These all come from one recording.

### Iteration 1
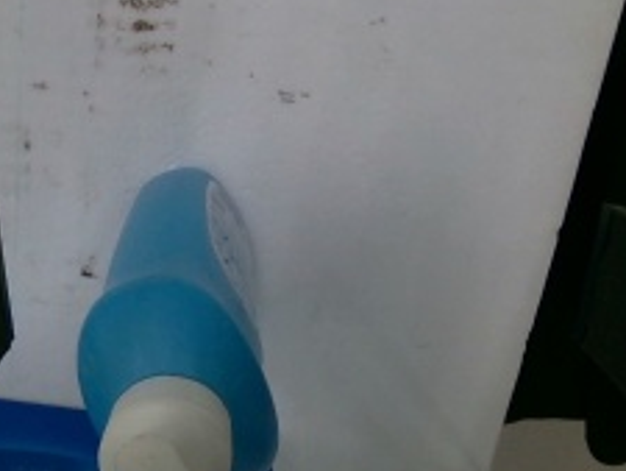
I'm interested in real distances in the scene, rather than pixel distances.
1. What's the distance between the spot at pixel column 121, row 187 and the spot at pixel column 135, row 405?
~18.7 centimeters
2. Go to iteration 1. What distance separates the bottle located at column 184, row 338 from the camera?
~16.1 centimeters

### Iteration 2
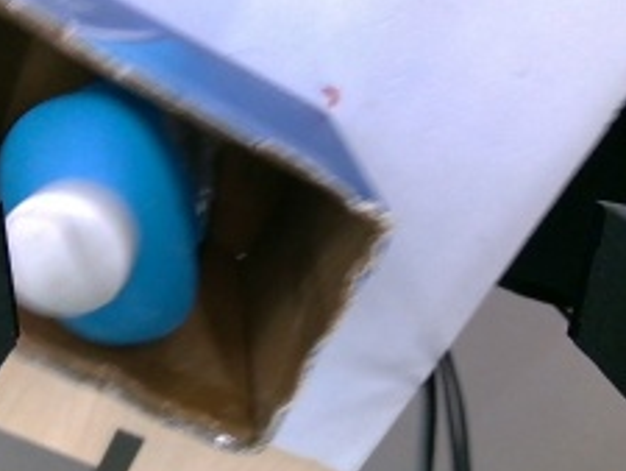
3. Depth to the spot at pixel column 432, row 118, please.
~33.9 centimeters
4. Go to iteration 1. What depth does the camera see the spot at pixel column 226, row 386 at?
~16.3 centimeters
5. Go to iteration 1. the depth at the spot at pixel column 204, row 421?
~14.6 centimeters
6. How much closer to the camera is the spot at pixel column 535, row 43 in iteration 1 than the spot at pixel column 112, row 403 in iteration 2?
8.5 centimeters
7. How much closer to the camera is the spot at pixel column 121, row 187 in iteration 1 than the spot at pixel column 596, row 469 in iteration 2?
103.8 centimeters
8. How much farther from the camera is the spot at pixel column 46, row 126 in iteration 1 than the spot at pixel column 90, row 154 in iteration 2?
13.6 centimeters
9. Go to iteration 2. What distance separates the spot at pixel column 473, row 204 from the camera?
~36.1 centimeters
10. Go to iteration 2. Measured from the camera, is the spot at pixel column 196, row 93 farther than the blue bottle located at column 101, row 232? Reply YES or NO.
YES
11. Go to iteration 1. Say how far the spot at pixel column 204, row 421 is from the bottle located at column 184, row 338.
~2.5 centimeters
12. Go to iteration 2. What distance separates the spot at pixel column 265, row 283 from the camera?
~28.4 centimeters
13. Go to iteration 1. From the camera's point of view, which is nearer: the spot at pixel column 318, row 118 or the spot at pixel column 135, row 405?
the spot at pixel column 135, row 405
